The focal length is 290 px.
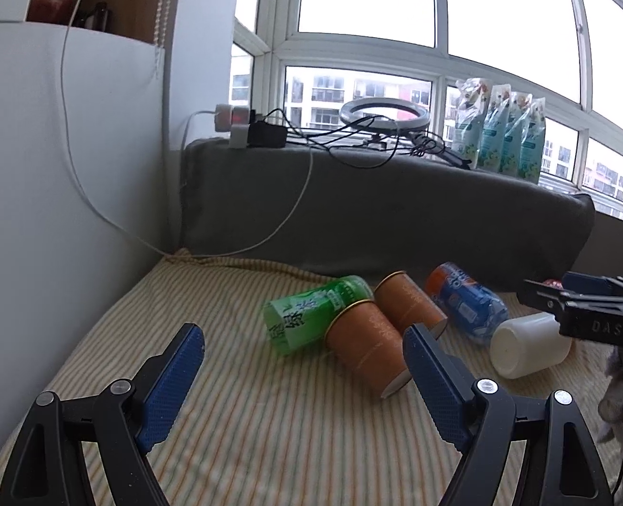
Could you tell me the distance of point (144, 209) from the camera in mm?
454

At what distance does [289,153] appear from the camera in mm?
452

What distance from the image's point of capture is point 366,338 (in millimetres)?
265

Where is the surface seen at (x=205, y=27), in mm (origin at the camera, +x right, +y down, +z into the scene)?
(-235, -503, 481)

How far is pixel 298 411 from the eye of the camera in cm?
24.3

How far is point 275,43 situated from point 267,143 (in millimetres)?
868

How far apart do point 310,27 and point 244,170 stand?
0.971 meters

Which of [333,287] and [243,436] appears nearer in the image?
[243,436]

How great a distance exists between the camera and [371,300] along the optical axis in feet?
0.987

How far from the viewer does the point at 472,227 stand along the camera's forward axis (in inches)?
18.17

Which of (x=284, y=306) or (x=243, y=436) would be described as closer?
(x=243, y=436)

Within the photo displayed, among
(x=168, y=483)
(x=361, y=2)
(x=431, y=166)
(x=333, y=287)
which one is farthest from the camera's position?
(x=361, y=2)

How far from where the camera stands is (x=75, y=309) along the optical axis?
30.1cm

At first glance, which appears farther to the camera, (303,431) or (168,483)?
(303,431)

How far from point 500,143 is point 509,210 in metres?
0.233

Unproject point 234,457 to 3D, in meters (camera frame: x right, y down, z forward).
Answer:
(-0.061, 0.166, 0.190)

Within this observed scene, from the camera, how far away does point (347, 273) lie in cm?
49.8

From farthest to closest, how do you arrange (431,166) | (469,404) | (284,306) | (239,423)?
(431,166)
(284,306)
(239,423)
(469,404)

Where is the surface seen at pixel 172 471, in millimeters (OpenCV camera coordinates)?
(-107, 173, 164)

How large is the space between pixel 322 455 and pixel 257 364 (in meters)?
0.126

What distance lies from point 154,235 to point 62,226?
0.222m

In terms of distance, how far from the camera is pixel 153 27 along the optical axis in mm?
346

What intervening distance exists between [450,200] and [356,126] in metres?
0.342
